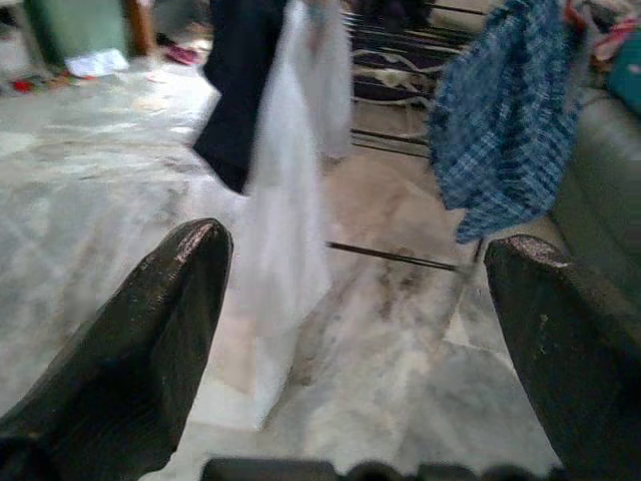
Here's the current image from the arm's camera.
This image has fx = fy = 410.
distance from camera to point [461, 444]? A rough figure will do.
82 centimeters.
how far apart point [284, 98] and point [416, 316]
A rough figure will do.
Straight line: 82 centimeters.
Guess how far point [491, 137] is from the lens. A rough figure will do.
Roughly 53 centimeters.
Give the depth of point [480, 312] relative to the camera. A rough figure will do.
109 centimeters from the camera.
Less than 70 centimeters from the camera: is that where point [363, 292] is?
no
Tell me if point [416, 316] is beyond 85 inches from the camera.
no
